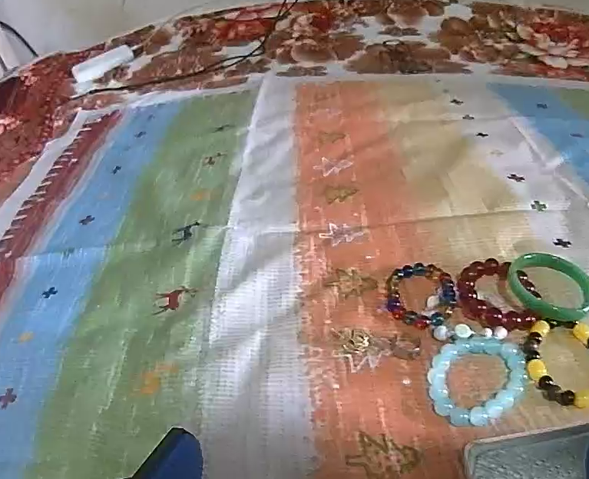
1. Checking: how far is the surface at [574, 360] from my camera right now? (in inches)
~10.7 inches
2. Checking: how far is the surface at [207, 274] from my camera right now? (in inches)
~15.0 inches
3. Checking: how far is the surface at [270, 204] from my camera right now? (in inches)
~18.3 inches
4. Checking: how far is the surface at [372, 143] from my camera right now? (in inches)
~21.7 inches
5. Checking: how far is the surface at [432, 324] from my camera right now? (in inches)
~12.2 inches
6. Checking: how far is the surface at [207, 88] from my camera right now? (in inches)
~30.9 inches
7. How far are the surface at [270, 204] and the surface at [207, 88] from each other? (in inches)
~16.4 inches
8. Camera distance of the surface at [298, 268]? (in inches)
~14.9 inches
